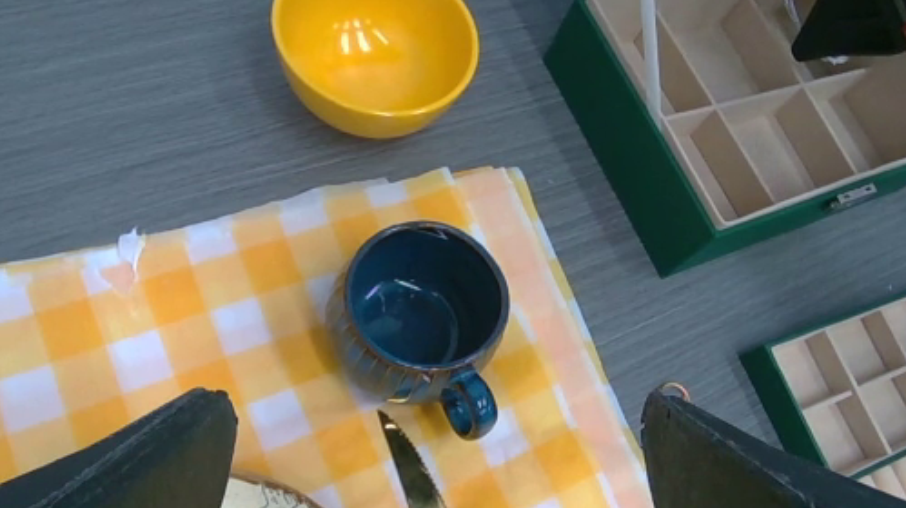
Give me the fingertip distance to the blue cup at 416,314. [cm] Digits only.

23.5

